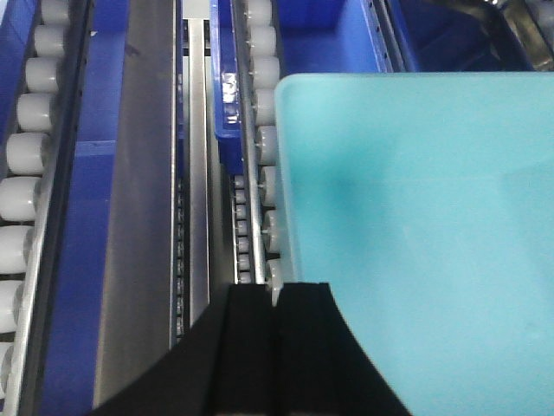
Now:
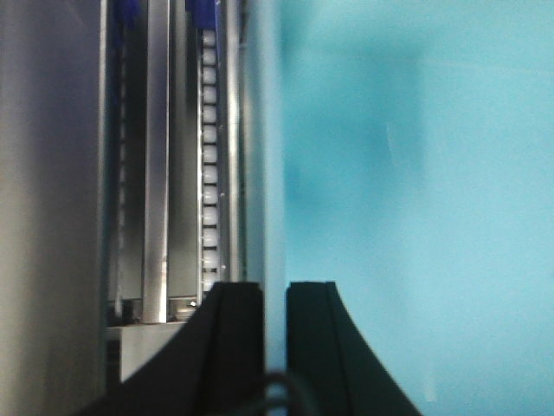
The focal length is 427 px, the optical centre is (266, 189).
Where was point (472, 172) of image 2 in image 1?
[455, 261]
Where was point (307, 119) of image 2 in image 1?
[329, 232]
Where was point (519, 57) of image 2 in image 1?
[475, 179]
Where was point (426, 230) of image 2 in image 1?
[427, 308]
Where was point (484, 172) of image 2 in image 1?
[465, 261]
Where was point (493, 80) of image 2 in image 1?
[460, 196]
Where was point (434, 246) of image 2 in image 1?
[436, 320]
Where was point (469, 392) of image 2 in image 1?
out of view
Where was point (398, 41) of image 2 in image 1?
[385, 175]
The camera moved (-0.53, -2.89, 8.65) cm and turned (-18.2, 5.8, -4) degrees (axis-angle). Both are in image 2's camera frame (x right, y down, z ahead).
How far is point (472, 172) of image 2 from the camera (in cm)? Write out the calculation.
In image 1: (455, 261)
Lens distortion: small
Corrected for the turn = (455, 261) rotated by (18.2, -5.8, 4) degrees = (404, 135)
Shift in x = 404 - 472 = -68 px
Pixels from centre = 404 - 266 = 138 px
Depth = (focal length · move right - pixels from centre · move ahead) / shift = (427 · (-0.53) - 138 · 8.65) / (-68) = (-226.31 - 1193.7) / (-68) = -1420.01 / (-68) = 20.9 cm
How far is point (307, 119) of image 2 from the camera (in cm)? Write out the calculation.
In image 1: (329, 232)
Lens distortion: small
Corrected for the turn = (329, 232) rotated by (18.2, -5.8, 4) degrees = (287, 98)
Shift in y = 98 - 119 = -21 px
Pixels from centre = 98 - 189 = -91 px
Depth = (focal length · move down - pixels from centre · move ahead) / shift = (427 · (-2.89) - (-91) · 8.65) / (-21) = (-1234.03 - (-787.15)) / (-21) = -446.88 / (-21) = 21.3 cm
